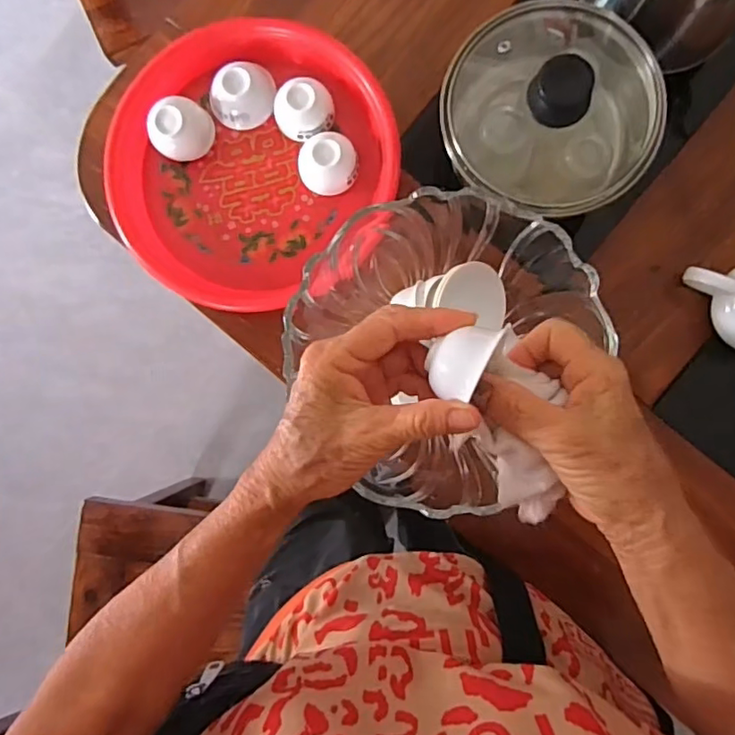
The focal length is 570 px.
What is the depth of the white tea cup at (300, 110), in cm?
51.5
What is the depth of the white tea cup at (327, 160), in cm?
50.9
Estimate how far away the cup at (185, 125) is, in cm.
51.5
